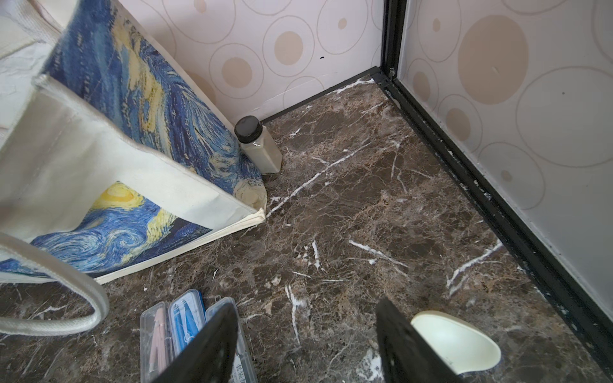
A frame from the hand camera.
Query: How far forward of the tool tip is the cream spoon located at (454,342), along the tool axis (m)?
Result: approximately 0.071m
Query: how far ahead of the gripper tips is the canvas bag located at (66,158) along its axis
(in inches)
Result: approximately 3.2in
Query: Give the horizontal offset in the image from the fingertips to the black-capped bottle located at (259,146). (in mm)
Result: left 76mm
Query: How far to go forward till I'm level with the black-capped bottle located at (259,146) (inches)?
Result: approximately 10.6in
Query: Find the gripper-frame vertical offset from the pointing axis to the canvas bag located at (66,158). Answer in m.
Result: up 0.039m
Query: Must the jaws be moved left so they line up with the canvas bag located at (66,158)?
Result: yes
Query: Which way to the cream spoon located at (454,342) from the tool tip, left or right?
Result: right
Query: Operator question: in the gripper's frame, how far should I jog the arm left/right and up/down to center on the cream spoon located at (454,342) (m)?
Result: right 0.153m; down 0.143m
